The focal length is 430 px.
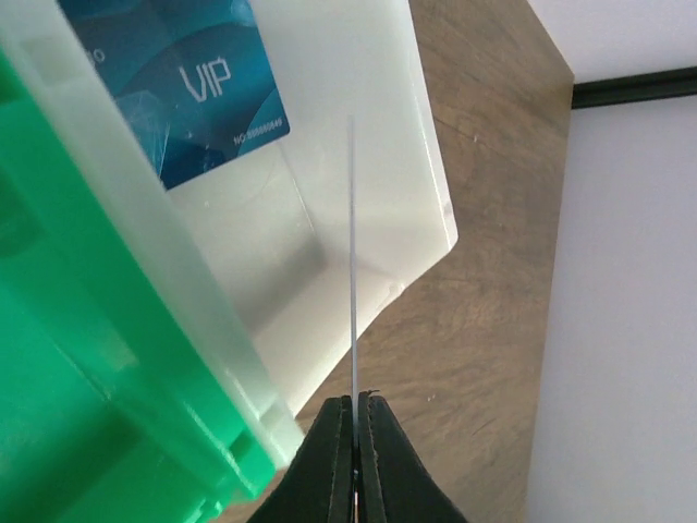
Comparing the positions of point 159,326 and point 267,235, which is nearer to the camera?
point 159,326

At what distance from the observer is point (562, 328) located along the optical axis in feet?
2.140

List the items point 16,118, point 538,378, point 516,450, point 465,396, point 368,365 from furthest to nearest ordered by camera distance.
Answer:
1. point 538,378
2. point 516,450
3. point 465,396
4. point 368,365
5. point 16,118

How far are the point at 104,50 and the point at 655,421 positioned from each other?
71.9 cm

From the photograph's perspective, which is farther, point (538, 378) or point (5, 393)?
point (538, 378)

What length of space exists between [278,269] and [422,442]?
22.5 centimetres

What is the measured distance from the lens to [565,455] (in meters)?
0.642

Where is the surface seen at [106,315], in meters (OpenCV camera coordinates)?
(-0.047, 0.010, 0.081)

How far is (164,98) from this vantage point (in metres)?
0.144

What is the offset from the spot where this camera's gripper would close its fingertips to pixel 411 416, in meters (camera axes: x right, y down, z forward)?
(0.045, 0.084, 0.240)

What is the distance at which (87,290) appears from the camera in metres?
0.078

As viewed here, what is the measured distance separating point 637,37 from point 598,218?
24.2cm

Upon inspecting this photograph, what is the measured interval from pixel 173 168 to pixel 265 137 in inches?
1.72

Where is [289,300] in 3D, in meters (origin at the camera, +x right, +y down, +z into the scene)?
(-0.033, 0.018, 0.218)

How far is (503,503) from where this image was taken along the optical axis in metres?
0.546

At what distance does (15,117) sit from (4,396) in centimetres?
10.5

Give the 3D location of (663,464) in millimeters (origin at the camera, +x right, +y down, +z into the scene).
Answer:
(419, 269, 569)

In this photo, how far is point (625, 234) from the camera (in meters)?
0.607

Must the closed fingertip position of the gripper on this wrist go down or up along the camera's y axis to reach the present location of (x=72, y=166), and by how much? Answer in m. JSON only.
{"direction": "up", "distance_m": 0.052}

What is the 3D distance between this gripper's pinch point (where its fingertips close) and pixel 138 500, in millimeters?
96

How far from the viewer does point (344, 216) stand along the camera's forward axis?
209mm

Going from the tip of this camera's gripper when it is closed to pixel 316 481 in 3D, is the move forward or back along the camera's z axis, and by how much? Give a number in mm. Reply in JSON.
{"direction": "back", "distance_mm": 37}

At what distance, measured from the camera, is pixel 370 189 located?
191mm

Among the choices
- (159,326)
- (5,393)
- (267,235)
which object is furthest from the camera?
(267,235)

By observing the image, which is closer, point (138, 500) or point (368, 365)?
point (138, 500)

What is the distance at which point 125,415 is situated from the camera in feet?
0.503

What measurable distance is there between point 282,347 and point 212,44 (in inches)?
5.07
